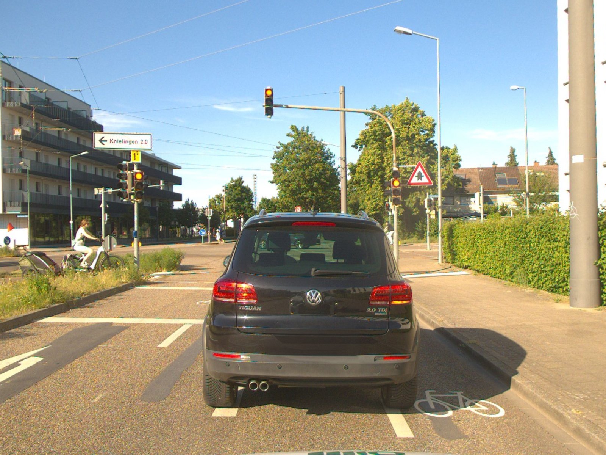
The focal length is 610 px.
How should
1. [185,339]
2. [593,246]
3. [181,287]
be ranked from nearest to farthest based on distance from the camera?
[185,339], [593,246], [181,287]

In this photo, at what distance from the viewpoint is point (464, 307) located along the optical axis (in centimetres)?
1112

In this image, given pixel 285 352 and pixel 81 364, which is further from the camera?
pixel 81 364

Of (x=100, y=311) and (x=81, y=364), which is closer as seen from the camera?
(x=81, y=364)

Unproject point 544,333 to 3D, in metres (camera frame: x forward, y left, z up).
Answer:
(8.24, -3.30, -1.37)

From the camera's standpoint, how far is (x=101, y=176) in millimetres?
79890

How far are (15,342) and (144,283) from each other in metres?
8.50

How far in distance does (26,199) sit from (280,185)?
84.0 feet

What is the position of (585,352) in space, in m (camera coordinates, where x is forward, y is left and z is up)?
(6.93, -3.25, -1.36)

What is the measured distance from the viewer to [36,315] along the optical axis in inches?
400

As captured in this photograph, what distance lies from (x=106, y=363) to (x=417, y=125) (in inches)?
1767

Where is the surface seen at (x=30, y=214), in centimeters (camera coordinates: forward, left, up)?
(5642, 2472, 111)

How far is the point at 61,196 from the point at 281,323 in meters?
68.9

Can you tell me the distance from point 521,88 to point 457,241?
47.7 ft

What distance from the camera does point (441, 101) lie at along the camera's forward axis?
23576 mm

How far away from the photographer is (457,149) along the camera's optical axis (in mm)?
50965

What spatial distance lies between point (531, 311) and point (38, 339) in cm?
774

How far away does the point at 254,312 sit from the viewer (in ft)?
15.5

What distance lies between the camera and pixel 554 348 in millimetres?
7190

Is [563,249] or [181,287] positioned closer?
[563,249]

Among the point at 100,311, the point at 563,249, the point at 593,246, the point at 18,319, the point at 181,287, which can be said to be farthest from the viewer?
the point at 181,287

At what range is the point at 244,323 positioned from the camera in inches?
191

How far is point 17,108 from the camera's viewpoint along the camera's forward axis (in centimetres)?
5674
